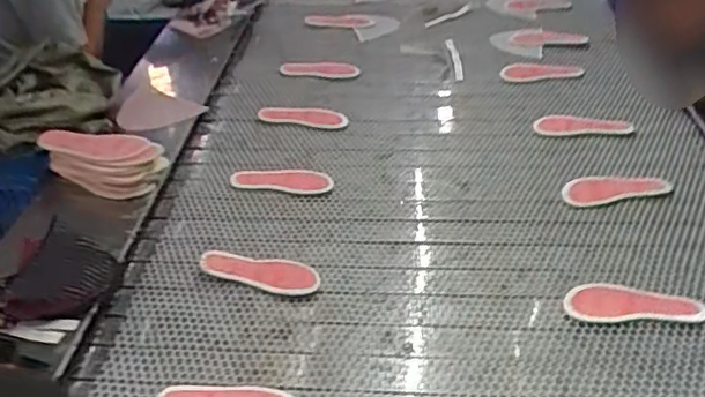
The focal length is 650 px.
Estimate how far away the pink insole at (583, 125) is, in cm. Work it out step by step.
Edge pixels: (532, 125), (634, 126)
Actual span ≈ 22.0 cm
Apparent span = √((634 - 532)² + (126 - 125)²) = 102 px
Depth = focal length × actual span / apparent span = 650 × 22.0 / 102 = 140.2 cm
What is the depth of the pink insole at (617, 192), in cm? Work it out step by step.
Edge pixels: (561, 198), (672, 184)
Actual span ≈ 21.3 cm
Apparent span = √((672 - 561)² + (198 - 184)²) = 112 px
Depth = focal length × actual span / apparent span = 650 × 21.3 / 112 = 123.6 cm
